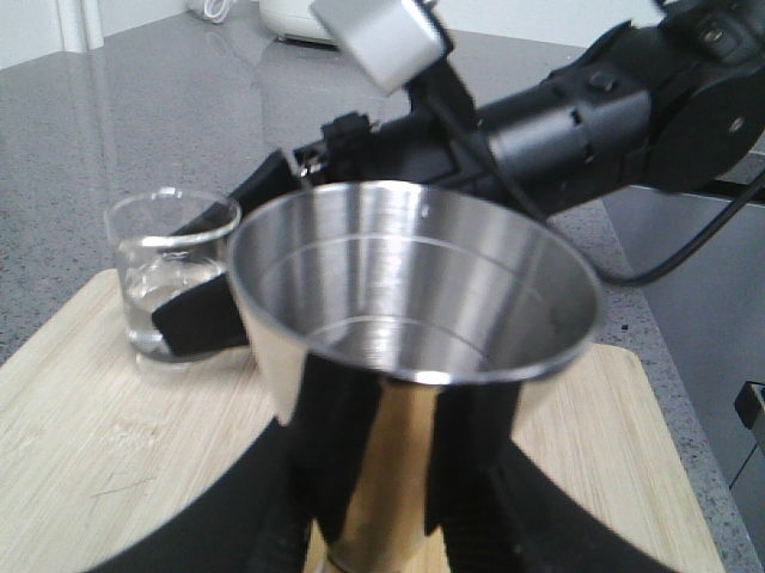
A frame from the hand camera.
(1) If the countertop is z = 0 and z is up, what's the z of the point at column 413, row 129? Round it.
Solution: 0.12 metres
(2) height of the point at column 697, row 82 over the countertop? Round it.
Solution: 0.15 metres
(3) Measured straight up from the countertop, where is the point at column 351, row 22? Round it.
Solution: 0.16 metres
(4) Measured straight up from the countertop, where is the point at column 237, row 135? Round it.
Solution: 0.00 metres
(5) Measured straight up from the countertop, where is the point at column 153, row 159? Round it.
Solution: 0.00 metres
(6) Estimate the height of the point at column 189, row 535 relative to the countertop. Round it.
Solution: 0.13 metres
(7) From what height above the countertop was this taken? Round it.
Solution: 0.19 metres
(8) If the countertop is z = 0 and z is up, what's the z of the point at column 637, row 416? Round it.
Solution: 0.02 metres
